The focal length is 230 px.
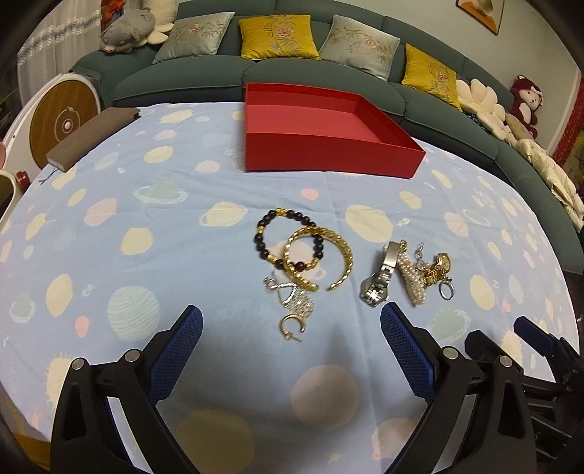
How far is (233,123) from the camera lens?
0.321 m

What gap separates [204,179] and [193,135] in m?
0.118

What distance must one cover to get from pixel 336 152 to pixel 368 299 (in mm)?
168

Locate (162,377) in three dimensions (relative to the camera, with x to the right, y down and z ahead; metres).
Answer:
(-0.049, 0.050, 0.064)

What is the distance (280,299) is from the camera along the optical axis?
164mm

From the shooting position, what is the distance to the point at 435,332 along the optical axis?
159 millimetres

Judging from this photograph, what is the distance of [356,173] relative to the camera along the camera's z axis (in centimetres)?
27.5

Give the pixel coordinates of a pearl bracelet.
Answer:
(411, 277)

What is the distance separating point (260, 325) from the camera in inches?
5.88

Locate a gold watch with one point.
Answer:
[440, 266]

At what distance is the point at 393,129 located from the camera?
312mm

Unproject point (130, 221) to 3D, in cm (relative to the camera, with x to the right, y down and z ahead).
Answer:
(-16.2, -2.3, 18.3)

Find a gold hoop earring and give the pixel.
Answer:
(292, 326)

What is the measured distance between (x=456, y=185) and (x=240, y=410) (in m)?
0.445

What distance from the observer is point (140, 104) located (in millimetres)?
726

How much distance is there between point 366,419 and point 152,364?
0.450ft

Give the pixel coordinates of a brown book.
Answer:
[91, 139]

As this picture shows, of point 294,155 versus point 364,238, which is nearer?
point 364,238

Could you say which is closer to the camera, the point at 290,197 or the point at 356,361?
the point at 356,361

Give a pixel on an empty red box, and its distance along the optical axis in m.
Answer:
(329, 146), 0.235 m

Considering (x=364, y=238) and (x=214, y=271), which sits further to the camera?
(x=364, y=238)

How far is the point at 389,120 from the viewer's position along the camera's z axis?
319mm

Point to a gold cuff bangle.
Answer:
(345, 248)
